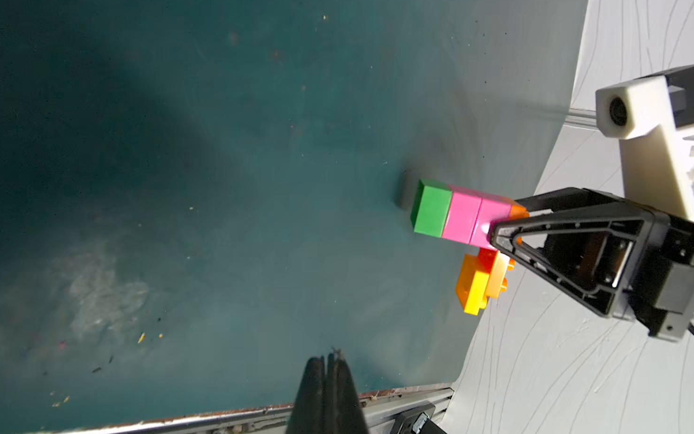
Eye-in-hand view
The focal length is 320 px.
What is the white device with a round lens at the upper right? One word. Camera
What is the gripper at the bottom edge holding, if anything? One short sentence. The gripper at the bottom edge isn't holding anything.
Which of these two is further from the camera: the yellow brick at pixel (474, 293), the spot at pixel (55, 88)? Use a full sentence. Comparing the yellow brick at pixel (474, 293) with the spot at pixel (55, 88), the object at greater depth is the yellow brick at pixel (474, 293).
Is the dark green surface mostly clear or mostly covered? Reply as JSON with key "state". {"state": "mostly clear"}
